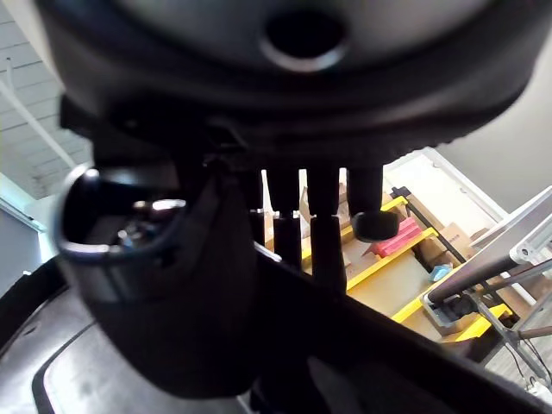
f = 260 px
Q1. Is the surface at (317, 267) or is the surface at (122, 307) the farther one from the camera?
A1. surface at (317, 267)

Q2. Is the surface at (109, 14) or is the surface at (142, 361) the farther one from the camera?
A2. surface at (142, 361)

Q3. How far off is the surface at (228, 106) from whoever took this picture (cm)? Just the number.
A3. 5.1

Q4. Depth reading at the surface at (451, 140) (cm)? Just the number.
A4. 6.6

Q5. How far is the surface at (314, 102) from me, looking through this camera (cm)? Just the number.
A5. 5.2

Q6. How far is the surface at (122, 307) away from the surface at (142, 361) (cm)? Just the number.
A6. 2.1

